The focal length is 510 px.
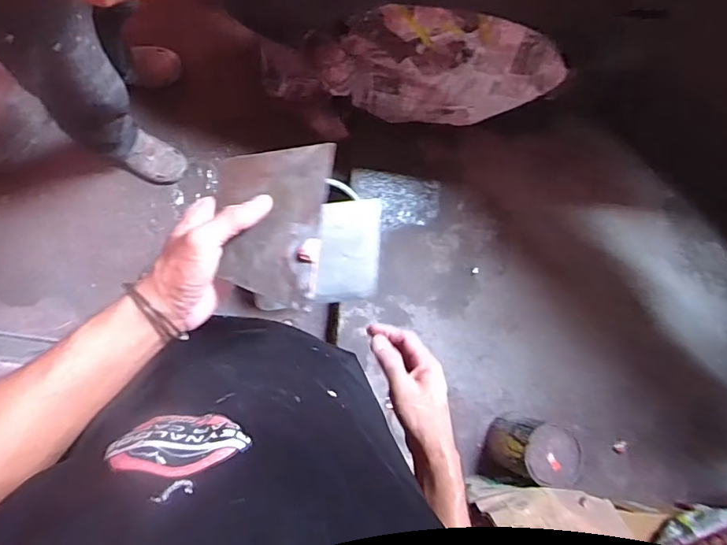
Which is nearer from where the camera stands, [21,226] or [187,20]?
[21,226]

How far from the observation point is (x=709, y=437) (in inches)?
52.83

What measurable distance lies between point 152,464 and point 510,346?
122.9cm

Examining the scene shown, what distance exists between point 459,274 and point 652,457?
0.661 metres

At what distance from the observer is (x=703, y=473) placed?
1.324 metres

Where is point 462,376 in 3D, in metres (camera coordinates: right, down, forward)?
(0.258, 0.274, 1.352)

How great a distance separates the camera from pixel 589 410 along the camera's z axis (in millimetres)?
1366

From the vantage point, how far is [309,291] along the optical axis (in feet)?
1.406

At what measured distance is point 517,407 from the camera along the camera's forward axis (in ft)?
4.370

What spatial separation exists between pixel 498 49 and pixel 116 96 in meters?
0.797

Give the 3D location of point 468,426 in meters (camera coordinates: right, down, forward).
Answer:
(0.260, 0.387, 1.293)

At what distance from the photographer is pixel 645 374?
1.373m

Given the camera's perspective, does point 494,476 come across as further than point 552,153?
No

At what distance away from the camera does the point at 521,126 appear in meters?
1.410

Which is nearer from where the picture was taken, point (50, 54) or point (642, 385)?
point (50, 54)

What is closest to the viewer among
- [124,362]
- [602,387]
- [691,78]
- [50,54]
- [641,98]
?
[124,362]

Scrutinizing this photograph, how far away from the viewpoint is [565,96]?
129.8 cm

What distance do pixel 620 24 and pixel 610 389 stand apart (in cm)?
86.8

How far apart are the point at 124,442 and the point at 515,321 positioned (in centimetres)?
123.7

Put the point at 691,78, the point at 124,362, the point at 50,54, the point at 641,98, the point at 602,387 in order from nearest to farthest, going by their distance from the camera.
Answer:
1. the point at 124,362
2. the point at 50,54
3. the point at 691,78
4. the point at 641,98
5. the point at 602,387

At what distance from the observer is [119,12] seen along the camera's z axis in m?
1.080

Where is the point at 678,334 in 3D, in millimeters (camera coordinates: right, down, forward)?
(809, 160, 1372)

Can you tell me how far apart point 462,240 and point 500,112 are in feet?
1.138
